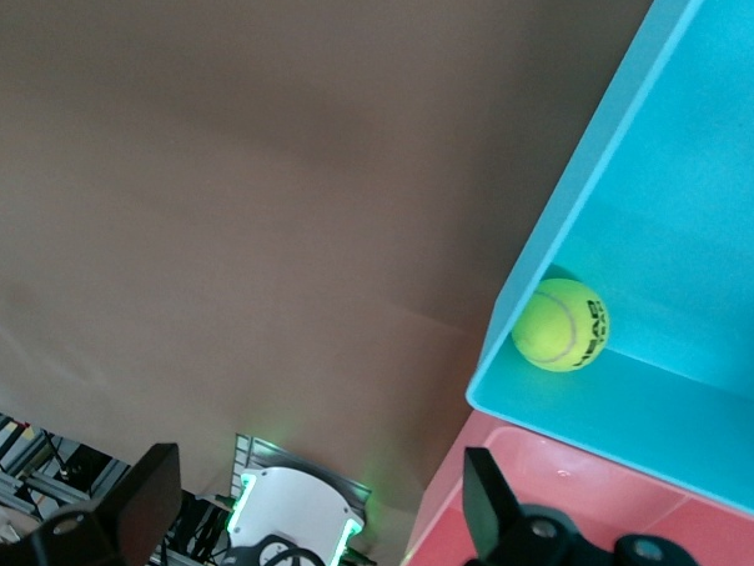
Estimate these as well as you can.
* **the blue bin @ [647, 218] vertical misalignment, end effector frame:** 8.4 cm up
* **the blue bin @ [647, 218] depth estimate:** 31.7 cm
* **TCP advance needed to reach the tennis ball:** 15.9 cm
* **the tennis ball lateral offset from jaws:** 14.9 cm right
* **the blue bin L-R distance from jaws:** 20.4 cm right
